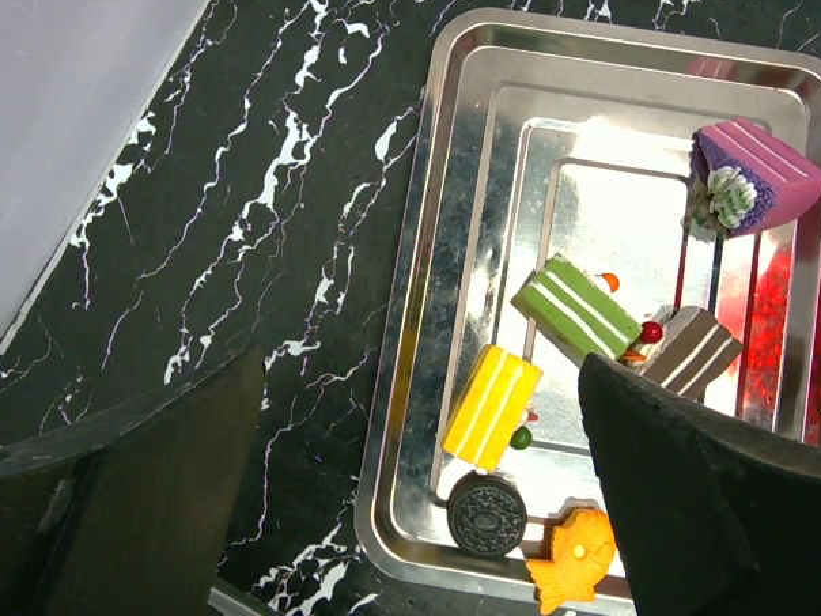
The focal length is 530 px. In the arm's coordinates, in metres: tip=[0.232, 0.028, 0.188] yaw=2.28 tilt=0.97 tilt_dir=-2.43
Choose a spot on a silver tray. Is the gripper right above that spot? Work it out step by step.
Silver tray: pixel (557, 123)
Where the gripper would land: (425, 353)
Gap right in the image ≈ 0.083 m
Gap up in the image ≈ 0.144 m
Image right, in the arm's axes = (cos(yaw), sin(yaw)) = (cos(2.28), sin(2.28)) = (-0.651, 0.759)
Image up, in the arm's axes = (-sin(yaw), cos(yaw)) = (-0.759, -0.651)
Move = gap right · image right + gap up · image up = 0.083 · (-0.651, 0.759) + 0.144 · (-0.759, -0.651) = (-0.163, -0.031) m
New position = tip + move = (0.232, 0.028) + (-0.163, -0.031) = (0.069, -0.003) m
Distance to move = √((-0.163)² + (-0.031)²) = 0.166 m
Lined up (within 0.02 m)? 0.166 ≥ 0.02, so no
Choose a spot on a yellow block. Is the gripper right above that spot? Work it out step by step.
Yellow block: pixel (503, 384)
Where the gripper would land: (425, 353)
Gap right in the image ≈ 0.043 m
Gap up in the image ≈ -0.016 m
Image right, in the arm's axes = (cos(yaw), sin(yaw)) = (cos(2.28), sin(2.28)) = (-0.651, 0.759)
Image up, in the arm's axes = (-sin(yaw), cos(yaw)) = (-0.759, -0.651)
Move = gap right · image right + gap up · image up = 0.043 · (-0.651, 0.759) + (-0.016) · (-0.759, -0.651) = (-0.016, 0.043) m
New position = tip + move = (0.232, 0.028) + (-0.016, 0.043) = (0.216, 0.071) m
Distance to move = √((-0.016)² + 0.043²) = 0.046 m
Lined up (within 0.02 m)? 0.046 ≥ 0.02, so no
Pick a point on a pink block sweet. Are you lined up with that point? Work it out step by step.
Pink block sweet: pixel (759, 184)
Where the gripper would land: (425, 353)
Gap right in the image ≈ 0.181 m
Gap up in the image ≈ 0.091 m
Image right, in the arm's axes = (cos(yaw), sin(yaw)) = (cos(2.28), sin(2.28)) = (-0.651, 0.759)
Image up, in the arm's axes = (-sin(yaw), cos(yaw)) = (-0.759, -0.651)
Move = gap right · image right + gap up · image up = 0.181 · (-0.651, 0.759) + 0.091 · (-0.759, -0.651) = (-0.187, 0.078) m
New position = tip + move = (0.232, 0.028) + (-0.187, 0.078) = (0.045, 0.106) m
Distance to move = √((-0.187)² + 0.078²) = 0.203 m
Lined up (within 0.02 m)? 0.203 ≥ 0.02, so no
